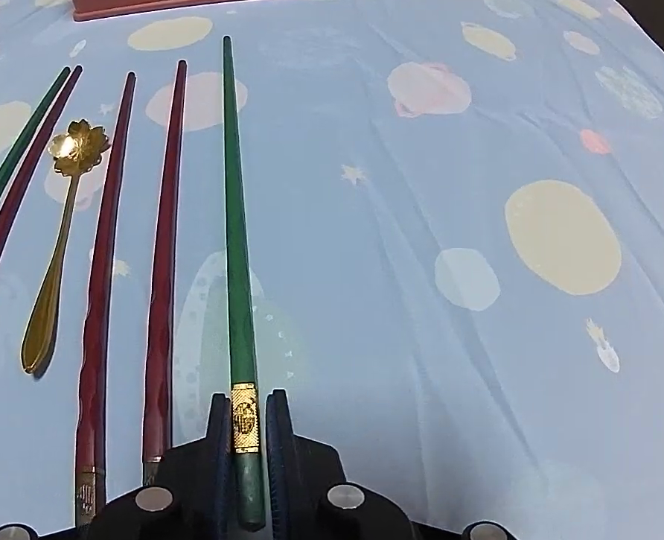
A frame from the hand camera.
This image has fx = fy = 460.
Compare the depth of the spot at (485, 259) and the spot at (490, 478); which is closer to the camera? The spot at (490, 478).
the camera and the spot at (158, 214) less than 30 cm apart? Yes.
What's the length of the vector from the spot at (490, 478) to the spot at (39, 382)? Approx. 14.0 cm.
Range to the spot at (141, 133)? Approx. 18.8 cm.
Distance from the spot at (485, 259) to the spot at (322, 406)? Approx. 7.6 cm.
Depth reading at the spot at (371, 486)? Approx. 11.3 cm.
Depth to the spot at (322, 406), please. Approx. 12.5 cm.
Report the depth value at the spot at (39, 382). Approx. 12.2 cm.
